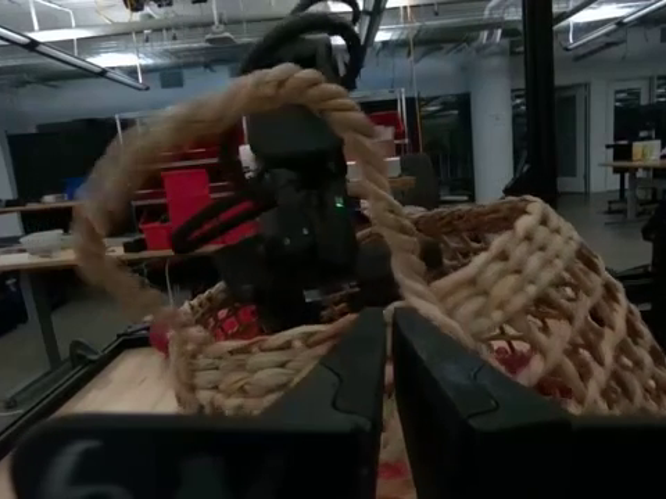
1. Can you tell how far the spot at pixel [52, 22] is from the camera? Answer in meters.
4.28
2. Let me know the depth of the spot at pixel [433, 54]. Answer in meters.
4.86
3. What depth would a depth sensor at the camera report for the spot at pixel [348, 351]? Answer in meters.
0.08
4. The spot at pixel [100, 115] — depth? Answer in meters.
4.99
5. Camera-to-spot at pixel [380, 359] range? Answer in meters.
0.08
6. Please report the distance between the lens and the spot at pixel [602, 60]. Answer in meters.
4.80
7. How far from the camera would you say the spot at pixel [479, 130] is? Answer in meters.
4.92
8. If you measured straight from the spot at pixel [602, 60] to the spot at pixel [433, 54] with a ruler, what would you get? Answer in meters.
1.88
